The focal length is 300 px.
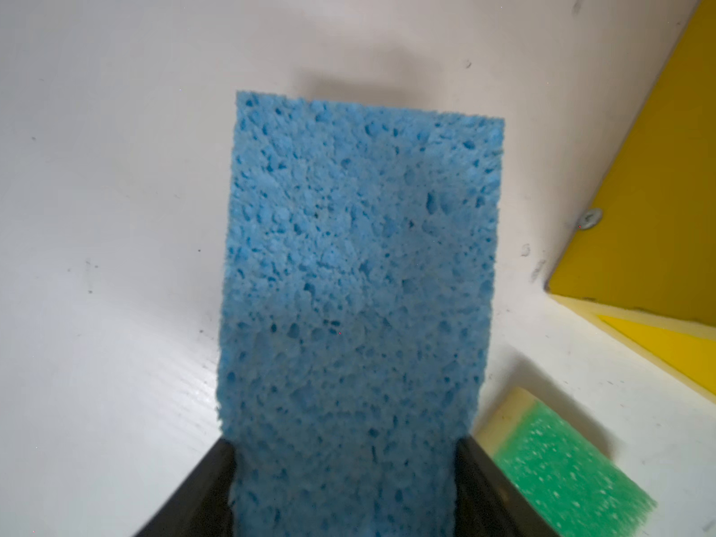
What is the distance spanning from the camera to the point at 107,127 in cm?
11.7

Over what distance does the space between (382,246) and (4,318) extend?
15.6 cm

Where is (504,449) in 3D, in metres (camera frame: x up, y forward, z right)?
(-0.070, 0.131, 0.060)

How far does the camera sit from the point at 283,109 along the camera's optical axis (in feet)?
0.261

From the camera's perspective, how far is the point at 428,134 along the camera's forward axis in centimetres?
8.3

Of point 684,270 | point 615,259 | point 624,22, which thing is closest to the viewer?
point 684,270

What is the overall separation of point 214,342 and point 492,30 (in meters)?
0.176

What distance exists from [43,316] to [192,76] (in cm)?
11.1

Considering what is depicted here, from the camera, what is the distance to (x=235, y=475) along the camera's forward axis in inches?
3.12

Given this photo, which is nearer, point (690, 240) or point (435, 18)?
point (690, 240)

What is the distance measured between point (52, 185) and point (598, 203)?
232 mm

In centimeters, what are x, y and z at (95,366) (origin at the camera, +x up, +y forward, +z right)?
(-3.8, 12.2, -11.0)

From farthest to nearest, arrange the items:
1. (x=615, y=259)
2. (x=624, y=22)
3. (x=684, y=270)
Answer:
1. (x=624, y=22)
2. (x=615, y=259)
3. (x=684, y=270)

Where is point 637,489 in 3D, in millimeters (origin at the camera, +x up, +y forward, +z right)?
(-88, 137, 118)

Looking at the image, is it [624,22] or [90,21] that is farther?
[624,22]

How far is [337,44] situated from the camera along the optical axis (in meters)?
0.127

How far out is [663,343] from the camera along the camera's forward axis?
0.143 m

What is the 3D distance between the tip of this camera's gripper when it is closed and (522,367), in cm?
9.8

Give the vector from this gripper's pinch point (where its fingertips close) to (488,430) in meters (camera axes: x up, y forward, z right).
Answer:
(-0.020, 0.048, 0.065)

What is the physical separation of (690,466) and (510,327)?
118 millimetres

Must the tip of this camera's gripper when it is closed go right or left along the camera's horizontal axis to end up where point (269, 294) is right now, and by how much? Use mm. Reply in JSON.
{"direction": "left", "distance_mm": 18}

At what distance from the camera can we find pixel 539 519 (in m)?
0.064

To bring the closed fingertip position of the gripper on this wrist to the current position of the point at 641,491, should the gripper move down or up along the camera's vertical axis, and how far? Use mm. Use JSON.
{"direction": "down", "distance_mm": 40}

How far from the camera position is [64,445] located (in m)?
0.122

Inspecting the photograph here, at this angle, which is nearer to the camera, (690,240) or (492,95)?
(690,240)

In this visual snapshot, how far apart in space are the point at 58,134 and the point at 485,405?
214mm

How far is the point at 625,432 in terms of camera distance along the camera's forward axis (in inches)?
6.17
